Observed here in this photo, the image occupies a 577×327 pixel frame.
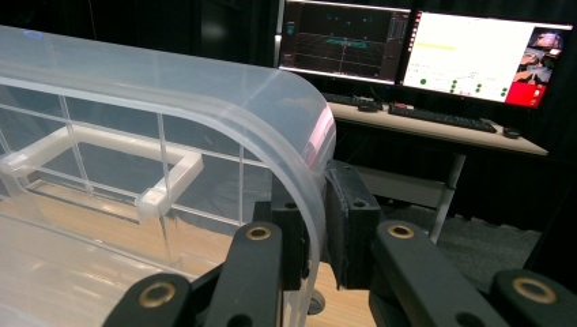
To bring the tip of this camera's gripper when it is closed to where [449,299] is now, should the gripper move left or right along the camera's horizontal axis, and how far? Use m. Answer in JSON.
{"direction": "right", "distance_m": 0.019}

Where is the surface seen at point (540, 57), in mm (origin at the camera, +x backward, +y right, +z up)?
(-1283, 1105, 461)

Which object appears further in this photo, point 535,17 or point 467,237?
point 467,237

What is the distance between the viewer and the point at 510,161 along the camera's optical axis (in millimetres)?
1035

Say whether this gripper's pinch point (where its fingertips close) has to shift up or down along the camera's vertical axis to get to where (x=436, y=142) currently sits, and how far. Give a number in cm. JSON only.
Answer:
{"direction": "up", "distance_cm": 8.3}

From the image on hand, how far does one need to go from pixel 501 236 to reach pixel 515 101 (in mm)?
1008

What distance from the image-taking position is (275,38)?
75.47 inches

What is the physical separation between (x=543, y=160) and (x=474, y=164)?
0.951m

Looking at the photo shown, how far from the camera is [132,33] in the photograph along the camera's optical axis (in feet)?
4.261

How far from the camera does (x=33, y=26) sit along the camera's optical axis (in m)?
1.128

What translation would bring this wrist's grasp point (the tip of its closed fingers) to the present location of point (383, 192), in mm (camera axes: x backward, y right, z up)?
(-1618, 548, -165)

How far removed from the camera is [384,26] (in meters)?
1.391

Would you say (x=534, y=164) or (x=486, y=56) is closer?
(x=534, y=164)

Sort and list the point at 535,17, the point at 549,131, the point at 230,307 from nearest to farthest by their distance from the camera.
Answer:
the point at 230,307 < the point at 535,17 < the point at 549,131

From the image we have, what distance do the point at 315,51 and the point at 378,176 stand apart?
0.779 metres

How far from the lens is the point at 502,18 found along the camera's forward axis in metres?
1.274

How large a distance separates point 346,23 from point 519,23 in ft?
2.401

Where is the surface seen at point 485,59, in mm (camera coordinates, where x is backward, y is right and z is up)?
(-1331, 894, 472)

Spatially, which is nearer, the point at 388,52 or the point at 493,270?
the point at 388,52

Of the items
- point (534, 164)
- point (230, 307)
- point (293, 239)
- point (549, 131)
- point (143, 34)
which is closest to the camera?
point (230, 307)

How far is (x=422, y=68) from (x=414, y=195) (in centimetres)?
69.4

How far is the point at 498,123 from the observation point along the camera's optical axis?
5.105 feet

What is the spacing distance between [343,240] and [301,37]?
155.8 centimetres

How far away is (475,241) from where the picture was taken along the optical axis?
1.814 metres

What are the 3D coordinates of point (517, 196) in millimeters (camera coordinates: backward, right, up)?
(-1931, 1513, -220)

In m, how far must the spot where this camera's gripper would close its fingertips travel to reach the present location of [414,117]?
1.290

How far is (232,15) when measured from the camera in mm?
1679
